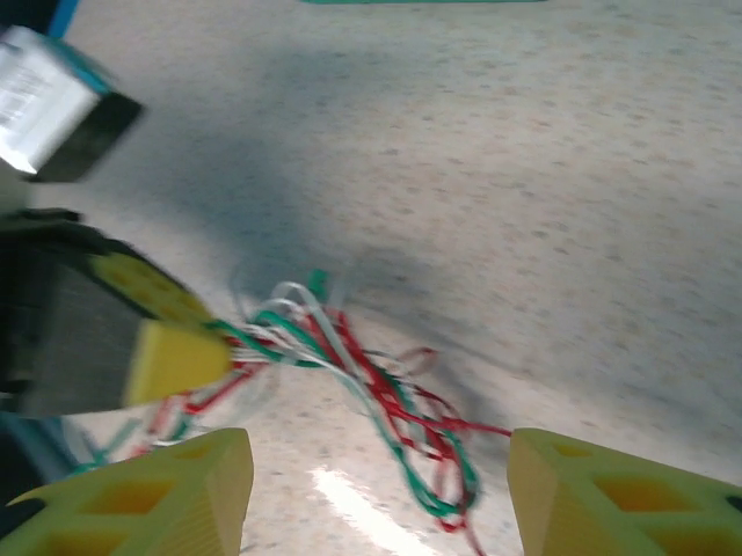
With respect to the gripper tips, the lateral displacement of the white label at 33,99 is 106 millimetres to the left.
Looking down the gripper's axis, the fingertips are behind the white label at 33,99 by 80 millimetres.
In the tool frame, the up-or-down offset from the tool line to the white label at 33,99 is 62 millimetres up.
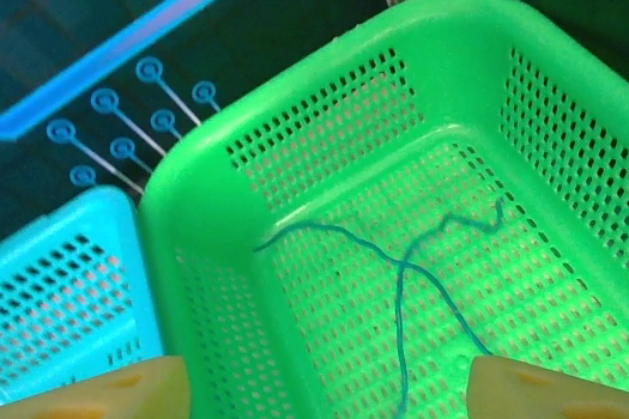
With respect to the gripper tips, the lateral displacement of the green basket at 295,70 is 18 millimetres to the left.
Looking down the gripper's axis, the fingertips are behind the green basket at 295,70 by 237 millimetres.
In the tool frame, the up-or-down offset from the tool line to the green basket at 295,70 is 18 millimetres up.
